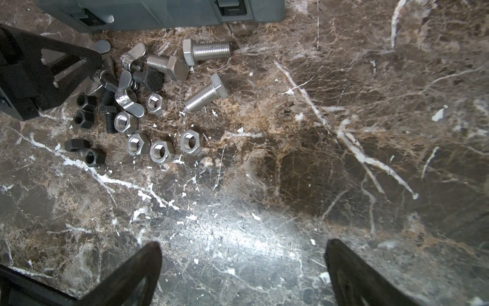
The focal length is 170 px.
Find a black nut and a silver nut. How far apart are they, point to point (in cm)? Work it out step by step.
Black nut: pixel (77, 144), depth: about 22.1 cm
Silver nut: pixel (162, 152), depth: about 20.9 cm
Offset in the image plane: about 11.5 cm
Depth offset = 22.1 - 20.9 = 1.2 cm
Straight-line distance = sqrt(offset in the image plane^2 + depth offset^2) = sqrt(11.5^2 + 1.2^2) = 11.6 cm
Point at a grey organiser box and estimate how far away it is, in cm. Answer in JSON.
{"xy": [89, 16], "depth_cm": 20.7}
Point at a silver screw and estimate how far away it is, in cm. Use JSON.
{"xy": [216, 90], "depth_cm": 17.3}
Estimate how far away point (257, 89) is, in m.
0.186
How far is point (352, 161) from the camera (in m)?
0.160
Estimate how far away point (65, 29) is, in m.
0.262
